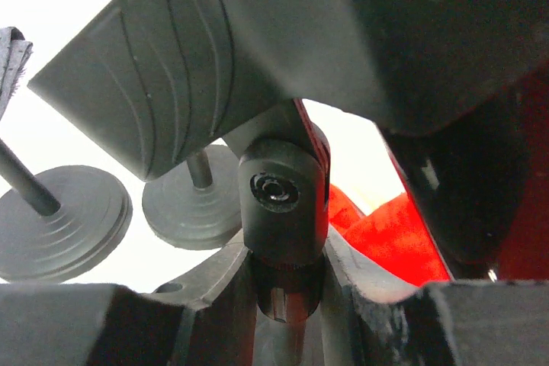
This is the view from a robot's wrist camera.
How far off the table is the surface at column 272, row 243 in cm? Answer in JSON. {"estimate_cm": 15.5}
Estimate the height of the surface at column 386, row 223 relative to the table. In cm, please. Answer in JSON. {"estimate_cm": 4.9}
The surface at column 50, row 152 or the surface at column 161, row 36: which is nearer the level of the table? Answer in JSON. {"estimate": "surface at column 50, row 152"}
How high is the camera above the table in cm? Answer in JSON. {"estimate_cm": 24.0}
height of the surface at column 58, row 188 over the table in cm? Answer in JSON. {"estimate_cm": 0.0}
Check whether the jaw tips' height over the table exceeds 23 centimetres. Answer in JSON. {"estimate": false}
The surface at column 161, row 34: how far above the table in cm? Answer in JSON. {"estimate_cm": 20.9}
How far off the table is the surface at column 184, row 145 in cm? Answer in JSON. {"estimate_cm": 18.5}
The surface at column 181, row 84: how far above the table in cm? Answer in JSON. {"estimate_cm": 20.0}
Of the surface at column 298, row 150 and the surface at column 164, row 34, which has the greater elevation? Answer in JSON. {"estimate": "surface at column 164, row 34"}
